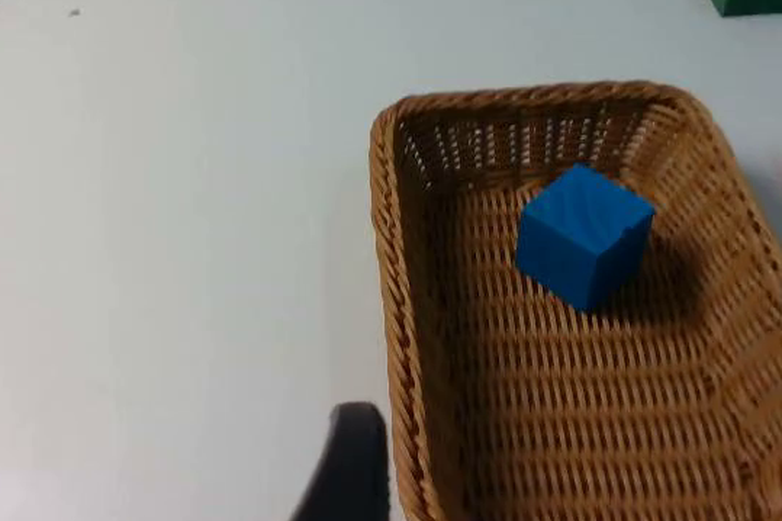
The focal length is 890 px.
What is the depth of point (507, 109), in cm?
54.3
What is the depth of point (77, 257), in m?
0.567
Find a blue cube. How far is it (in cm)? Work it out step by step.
Position in the image: (583, 231)
Edge pixels: (548, 287), (617, 185)
Span in pixels = √((617 − 548)² + (287 − 185)²) = 123 px
Actual span ≈ 6.8 cm
Distance from the camera = focal length × actual span ÷ span in pixels = 890 × 6.8 ÷ 123 = 49.2 cm
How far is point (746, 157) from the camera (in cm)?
58.4
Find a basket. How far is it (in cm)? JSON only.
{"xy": [547, 420], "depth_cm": 45.1}
